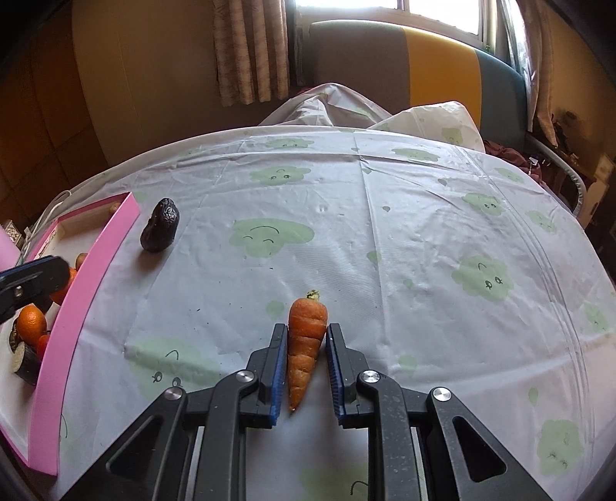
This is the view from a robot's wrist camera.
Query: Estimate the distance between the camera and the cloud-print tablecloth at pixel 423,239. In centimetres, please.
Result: Roughly 17.4 centimeters from the viewpoint.
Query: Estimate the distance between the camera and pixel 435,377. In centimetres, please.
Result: Roughly 10.5 centimeters from the viewpoint.
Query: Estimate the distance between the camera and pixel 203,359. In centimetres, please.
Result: Roughly 12.0 centimeters from the viewpoint.
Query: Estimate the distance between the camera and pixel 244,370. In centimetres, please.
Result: Roughly 8.0 centimeters from the viewpoint.
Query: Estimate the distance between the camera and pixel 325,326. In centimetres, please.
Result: Roughly 11.7 centimeters from the viewpoint.
